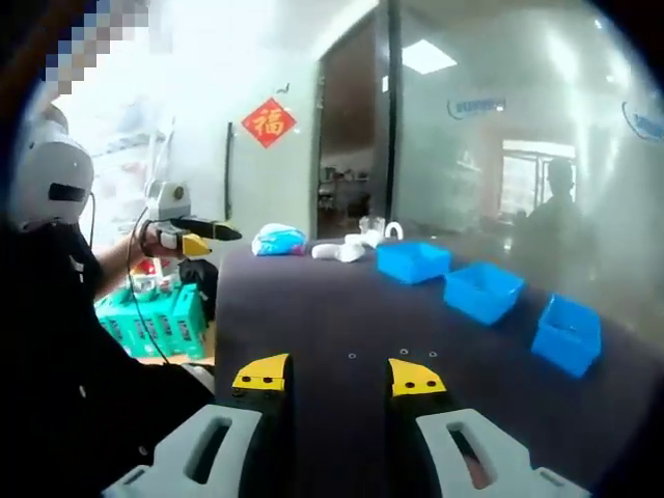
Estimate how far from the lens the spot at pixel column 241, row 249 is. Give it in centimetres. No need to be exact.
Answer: Around 62 cm.
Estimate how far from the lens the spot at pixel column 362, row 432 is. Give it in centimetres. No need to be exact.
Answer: Around 14 cm.
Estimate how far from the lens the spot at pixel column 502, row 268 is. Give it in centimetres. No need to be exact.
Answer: Around 54 cm.
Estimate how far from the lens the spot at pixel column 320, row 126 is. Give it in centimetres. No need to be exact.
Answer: Around 159 cm.
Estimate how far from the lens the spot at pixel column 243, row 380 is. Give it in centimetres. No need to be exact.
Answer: Around 7 cm.
